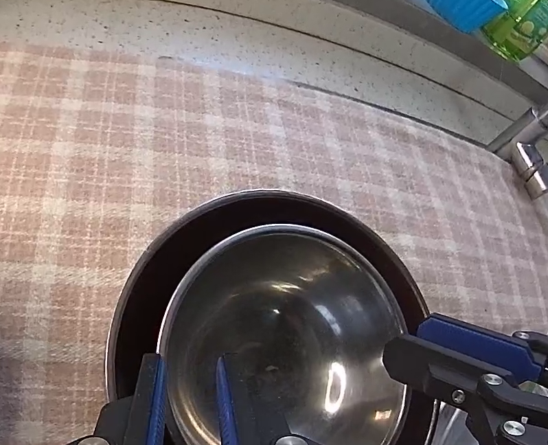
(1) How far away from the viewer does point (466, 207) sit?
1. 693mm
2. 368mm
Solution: 2.
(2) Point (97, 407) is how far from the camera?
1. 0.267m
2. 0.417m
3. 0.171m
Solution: 3.
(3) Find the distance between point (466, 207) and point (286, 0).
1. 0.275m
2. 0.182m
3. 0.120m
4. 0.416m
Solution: 1.
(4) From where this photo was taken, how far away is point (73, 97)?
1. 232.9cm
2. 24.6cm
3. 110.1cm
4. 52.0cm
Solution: 2.
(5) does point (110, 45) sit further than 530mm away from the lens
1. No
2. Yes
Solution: 1.
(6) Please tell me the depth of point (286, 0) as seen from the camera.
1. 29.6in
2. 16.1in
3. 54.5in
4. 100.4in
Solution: 2.
